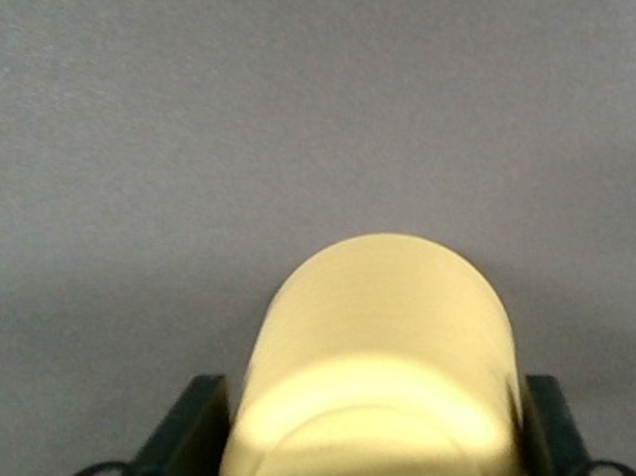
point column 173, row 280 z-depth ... 0.212 m.
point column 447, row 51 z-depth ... 0.194 m.
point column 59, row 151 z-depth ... 0.209 m.
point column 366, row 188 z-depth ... 0.202 m.
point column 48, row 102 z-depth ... 0.207 m.
